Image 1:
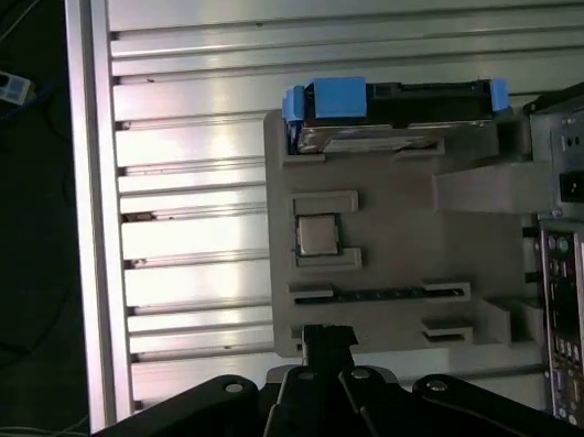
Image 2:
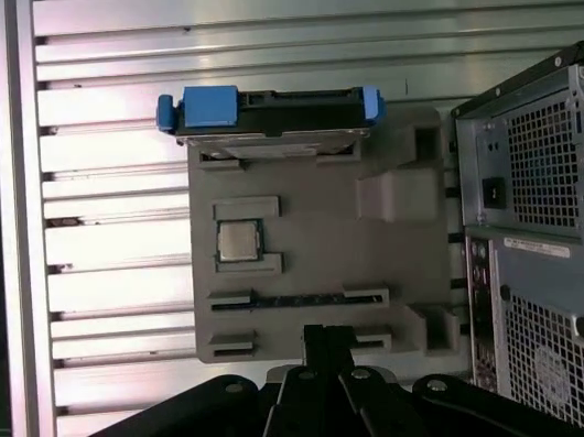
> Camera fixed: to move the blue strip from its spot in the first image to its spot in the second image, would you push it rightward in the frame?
no
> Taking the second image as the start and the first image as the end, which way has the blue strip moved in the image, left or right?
right
